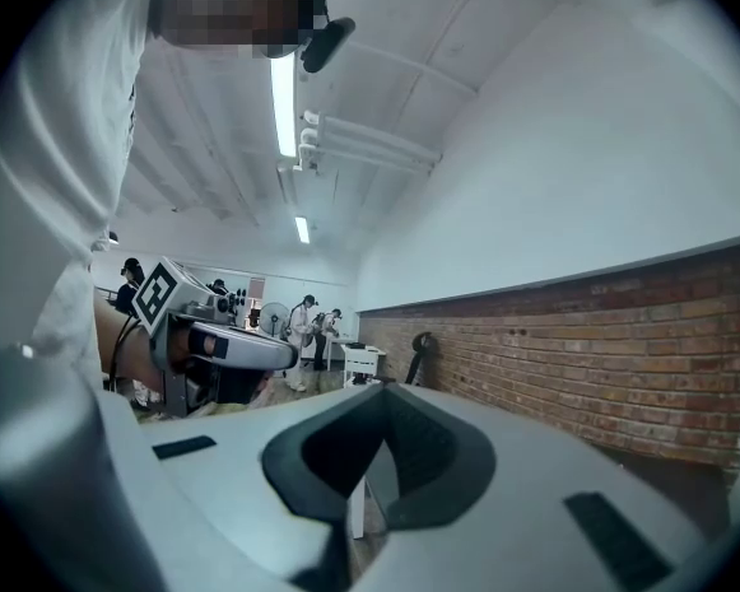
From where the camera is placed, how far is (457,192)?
129.6 centimetres

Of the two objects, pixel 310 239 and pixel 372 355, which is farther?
pixel 310 239

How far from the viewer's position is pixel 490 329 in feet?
3.450

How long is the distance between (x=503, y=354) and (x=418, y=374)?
1036mm

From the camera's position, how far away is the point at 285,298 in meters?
4.736

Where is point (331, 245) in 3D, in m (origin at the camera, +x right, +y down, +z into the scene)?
(-1.016, -1.342, 4.960)

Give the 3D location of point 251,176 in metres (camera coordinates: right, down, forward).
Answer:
(-2.224, -2.194, 2.941)

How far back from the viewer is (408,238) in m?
2.167

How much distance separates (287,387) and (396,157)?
350.2cm

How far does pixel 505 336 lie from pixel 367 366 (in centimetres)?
153.3

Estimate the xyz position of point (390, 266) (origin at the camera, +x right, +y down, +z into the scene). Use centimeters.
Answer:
(28.3, -41.1, 265.6)

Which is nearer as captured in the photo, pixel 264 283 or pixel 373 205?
pixel 373 205

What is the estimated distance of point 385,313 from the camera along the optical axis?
10.102 feet

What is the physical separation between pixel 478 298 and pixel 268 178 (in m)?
3.877

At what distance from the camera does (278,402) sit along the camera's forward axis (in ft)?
7.550

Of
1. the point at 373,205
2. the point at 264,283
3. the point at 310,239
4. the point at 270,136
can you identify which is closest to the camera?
the point at 270,136

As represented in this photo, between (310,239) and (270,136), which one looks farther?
(310,239)

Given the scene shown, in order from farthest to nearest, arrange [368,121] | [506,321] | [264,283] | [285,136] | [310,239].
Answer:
[264,283] → [310,239] → [368,121] → [285,136] → [506,321]

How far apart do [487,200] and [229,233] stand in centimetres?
586.3

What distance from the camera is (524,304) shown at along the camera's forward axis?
842mm

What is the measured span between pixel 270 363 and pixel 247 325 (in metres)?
5.513

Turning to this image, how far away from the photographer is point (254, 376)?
0.198 m

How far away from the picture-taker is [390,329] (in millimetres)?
2751
